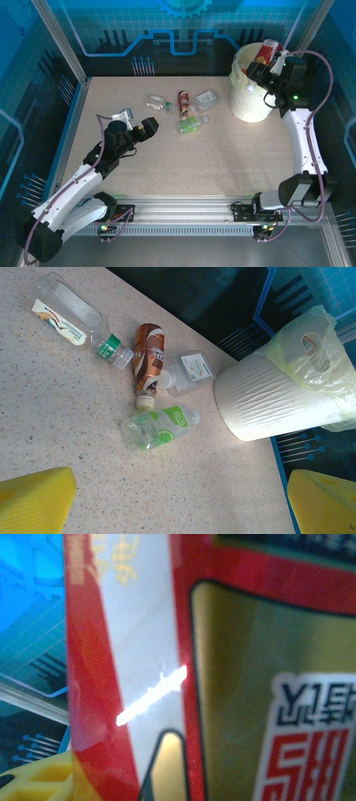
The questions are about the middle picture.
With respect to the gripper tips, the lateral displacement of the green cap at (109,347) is 11.4 cm left.
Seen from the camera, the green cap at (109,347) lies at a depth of 34.1 cm.
